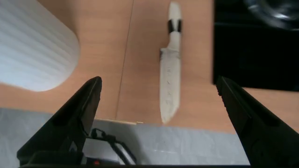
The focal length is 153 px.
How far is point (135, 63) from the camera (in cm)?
34.8
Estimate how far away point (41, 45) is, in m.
0.25
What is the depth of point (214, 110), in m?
0.31
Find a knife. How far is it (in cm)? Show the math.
Position in the image: (170, 91)
Edge pixels: (159, 63), (180, 63)
Apparent size = 180 − 159 = 21 px
Real size ≈ 4.5 cm
Depth = focal length × real size ÷ apparent size = 153 × 4.5 ÷ 21 = 32.8 cm
